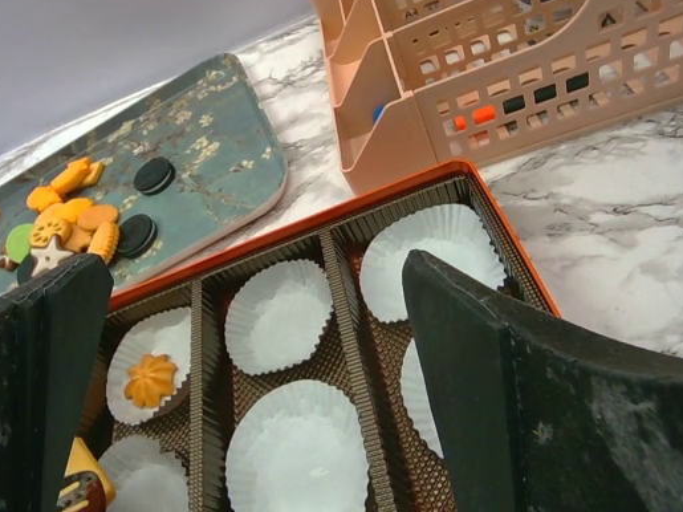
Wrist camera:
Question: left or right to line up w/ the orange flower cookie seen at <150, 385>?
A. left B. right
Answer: A

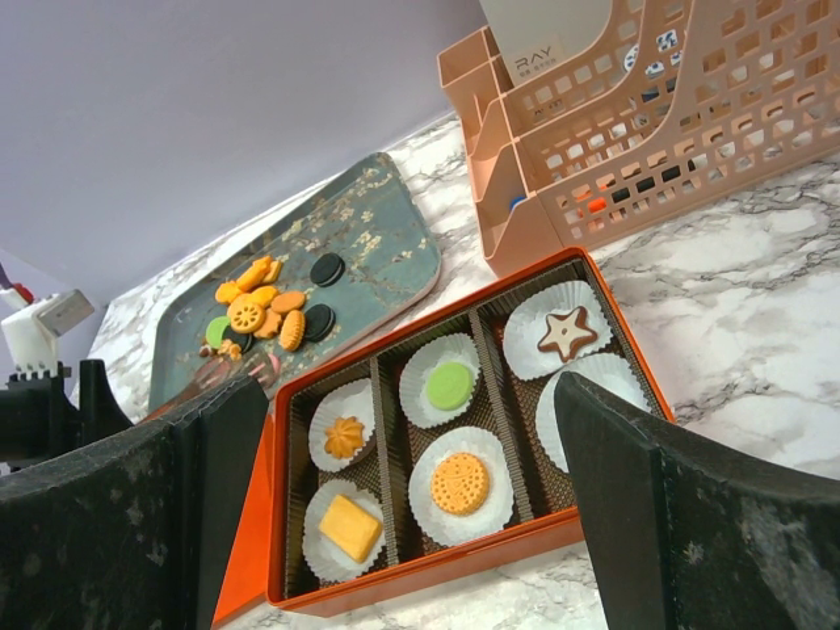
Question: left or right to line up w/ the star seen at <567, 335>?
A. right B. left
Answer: A

